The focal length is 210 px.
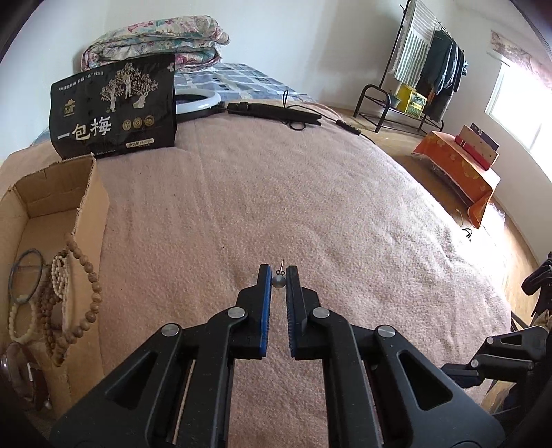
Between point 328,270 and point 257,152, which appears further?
point 257,152

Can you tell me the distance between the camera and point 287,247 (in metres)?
0.209

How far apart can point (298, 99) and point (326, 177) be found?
485 mm

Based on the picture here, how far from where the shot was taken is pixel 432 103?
5.505 feet

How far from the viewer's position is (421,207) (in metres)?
0.323

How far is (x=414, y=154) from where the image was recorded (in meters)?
1.418

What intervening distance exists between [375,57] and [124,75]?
2.319 meters

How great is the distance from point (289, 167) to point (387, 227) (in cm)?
16.5

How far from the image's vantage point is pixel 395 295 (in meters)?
0.192

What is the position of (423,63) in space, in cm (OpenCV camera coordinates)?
(144.3, -152.1, 129.0)

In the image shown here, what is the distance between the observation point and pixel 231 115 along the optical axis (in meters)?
0.418

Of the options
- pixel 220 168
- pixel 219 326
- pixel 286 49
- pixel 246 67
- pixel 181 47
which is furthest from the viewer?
pixel 286 49

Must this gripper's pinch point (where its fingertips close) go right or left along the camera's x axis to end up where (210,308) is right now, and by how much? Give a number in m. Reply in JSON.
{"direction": "left", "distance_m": 0.052}

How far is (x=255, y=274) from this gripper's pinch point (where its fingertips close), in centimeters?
5.7

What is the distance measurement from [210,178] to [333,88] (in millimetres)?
1989

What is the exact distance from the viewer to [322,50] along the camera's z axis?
1.382 meters

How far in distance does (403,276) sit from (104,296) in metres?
0.307

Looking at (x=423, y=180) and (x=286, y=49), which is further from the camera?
(x=286, y=49)

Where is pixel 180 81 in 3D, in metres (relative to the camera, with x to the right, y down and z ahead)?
(-0.389, -0.556, 0.671)

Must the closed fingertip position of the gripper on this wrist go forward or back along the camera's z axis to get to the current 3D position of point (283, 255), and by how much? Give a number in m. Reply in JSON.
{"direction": "forward", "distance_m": 0.072}

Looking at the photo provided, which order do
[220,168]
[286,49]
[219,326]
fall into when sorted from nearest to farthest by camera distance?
[219,326] → [220,168] → [286,49]

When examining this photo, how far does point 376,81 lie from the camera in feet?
5.864

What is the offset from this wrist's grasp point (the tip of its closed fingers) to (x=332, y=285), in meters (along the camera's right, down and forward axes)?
(0.053, 0.028, 0.057)

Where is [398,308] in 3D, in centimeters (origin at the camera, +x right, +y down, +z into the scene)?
(12.7, 9.3, 18.1)

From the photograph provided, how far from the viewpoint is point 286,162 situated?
1.043 feet

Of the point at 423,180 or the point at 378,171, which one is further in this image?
the point at 423,180

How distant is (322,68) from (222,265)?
1.977 m
